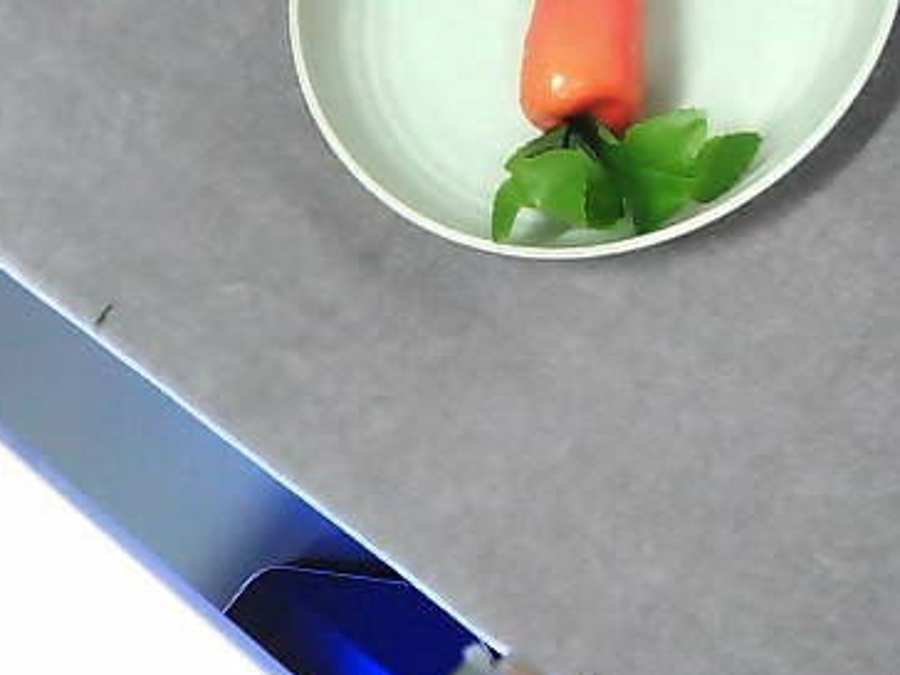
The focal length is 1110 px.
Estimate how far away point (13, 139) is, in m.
0.42
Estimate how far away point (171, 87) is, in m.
0.41
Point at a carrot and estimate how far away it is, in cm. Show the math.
Location: (584, 40)
Endpoints: (536, 6), (642, 7)
Size in pixels = √((642 - 536)² + (7 - 6)²) = 106 px
Physical size ≈ 3.3 cm
Distance from the camera = focal length × physical size / size in pixels = 1110 × 3.3 / 106 = 34.6 cm
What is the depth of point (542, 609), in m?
0.35
